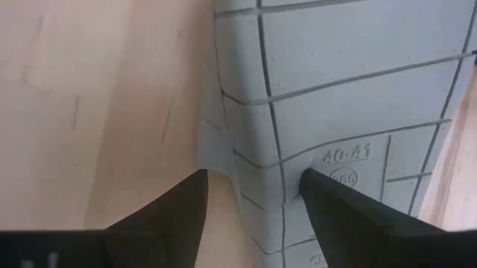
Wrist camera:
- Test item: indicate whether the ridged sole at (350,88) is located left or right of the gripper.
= right
